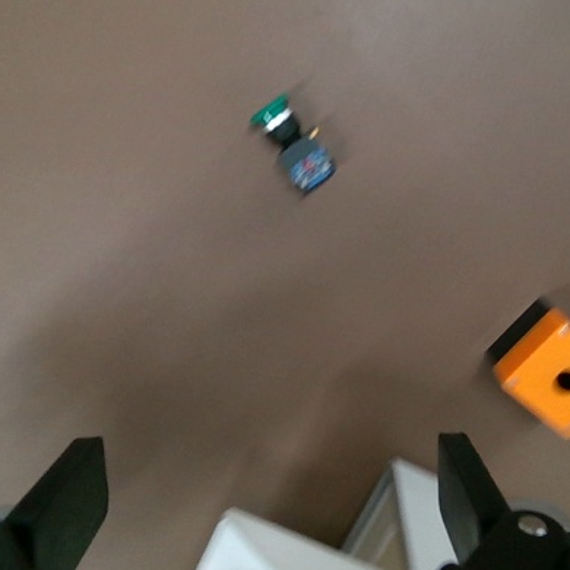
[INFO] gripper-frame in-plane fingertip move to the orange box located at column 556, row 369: 21.4 cm to the right and 8.0 cm down
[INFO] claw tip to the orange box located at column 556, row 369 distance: 36.6 cm
